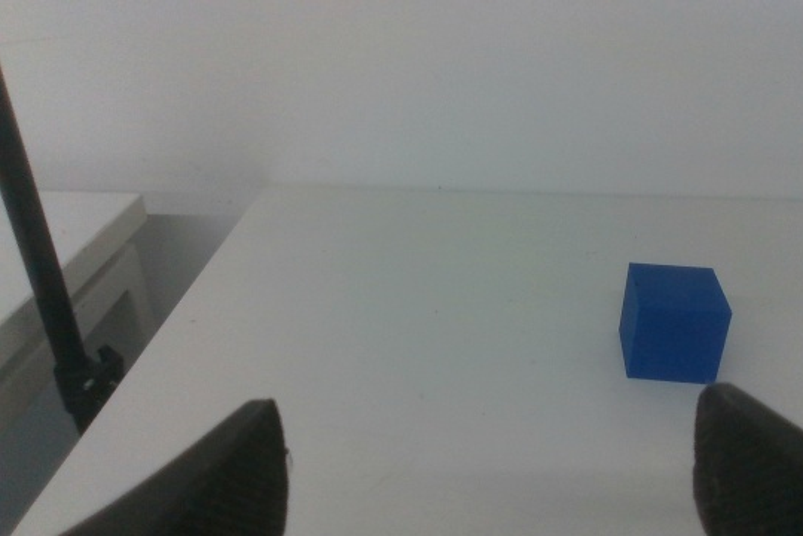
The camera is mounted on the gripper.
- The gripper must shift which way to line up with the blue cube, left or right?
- Right.
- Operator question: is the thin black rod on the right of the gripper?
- Nope.
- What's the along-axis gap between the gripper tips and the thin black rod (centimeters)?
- 26.4 centimetres.
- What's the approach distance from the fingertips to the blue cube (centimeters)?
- 23.2 centimetres.
